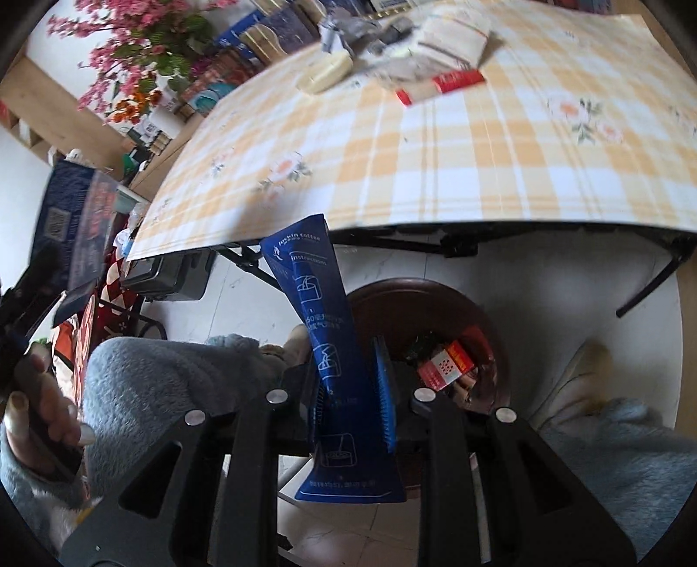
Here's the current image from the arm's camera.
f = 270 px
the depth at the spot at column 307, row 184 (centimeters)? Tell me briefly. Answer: The depth is 21.3 cm.
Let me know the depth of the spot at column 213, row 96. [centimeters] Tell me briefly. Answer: 63.8 cm from the camera.
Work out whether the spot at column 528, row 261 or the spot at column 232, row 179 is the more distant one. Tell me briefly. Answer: The more distant is the spot at column 528, row 261.
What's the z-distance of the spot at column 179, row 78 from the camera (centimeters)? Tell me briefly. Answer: Somewhere near 72.2 cm.
